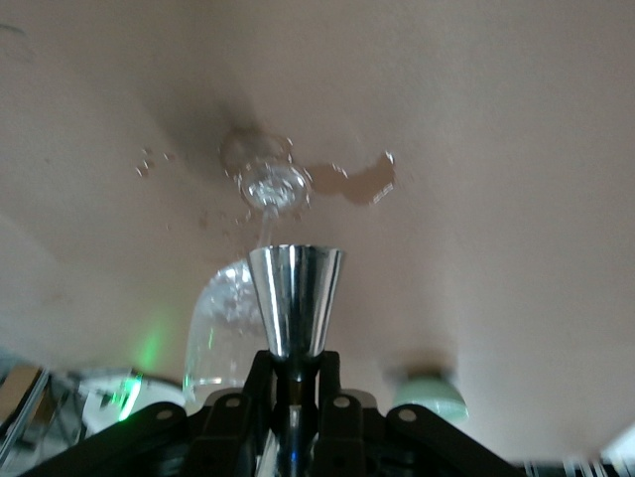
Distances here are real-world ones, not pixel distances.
The spot at pixel (x=506, y=226) and the spot at pixel (x=324, y=406) are 33.0 centimetres apart.
The spot at pixel (x=413, y=248) and the spot at pixel (x=299, y=400) are 29.7 centimetres apart.
The spot at pixel (x=19, y=322) and the spot at pixel (x=92, y=169) are 41.2 centimetres apart.
The depth of the spot at pixel (x=92, y=169) is 35.4 centimetres.
Along the camera's viewing axis, the spot at pixel (x=19, y=322) is 60.3 centimetres out.
